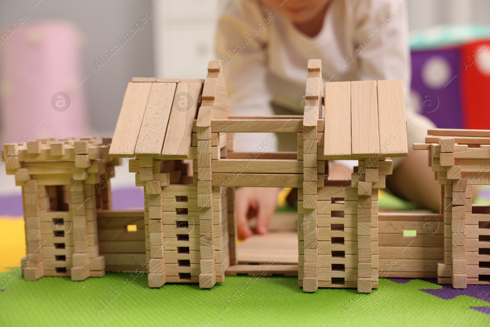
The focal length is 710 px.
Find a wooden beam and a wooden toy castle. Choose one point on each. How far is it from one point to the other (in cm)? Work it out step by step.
Wooden beam: pixel (257, 126), depth ≈ 79.9 cm
Wooden toy castle: pixel (212, 180), depth ≈ 80.6 cm
Difference across the image ≈ 8.0 cm
Depth difference = 80.6 - 79.9 = 0.7 cm
Distance = √(difference across the image² + depth difference²) = √(8.0² + 0.7²) = 8.0 cm
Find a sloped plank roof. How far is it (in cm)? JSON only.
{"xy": [156, 117], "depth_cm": 82.0}
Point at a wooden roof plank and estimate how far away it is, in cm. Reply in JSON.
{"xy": [391, 118], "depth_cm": 77.5}
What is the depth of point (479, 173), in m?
0.79
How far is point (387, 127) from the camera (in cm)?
76.9
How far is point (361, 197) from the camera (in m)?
0.79
